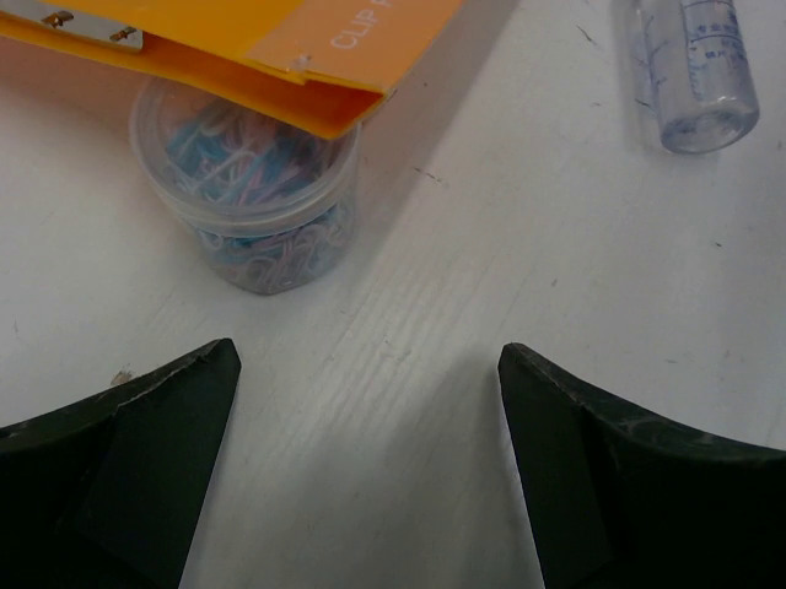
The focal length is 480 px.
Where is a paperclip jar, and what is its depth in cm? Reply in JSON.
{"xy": [252, 209], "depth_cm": 12.4}
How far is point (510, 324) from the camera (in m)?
0.165
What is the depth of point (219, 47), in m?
0.112
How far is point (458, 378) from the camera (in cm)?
15.7
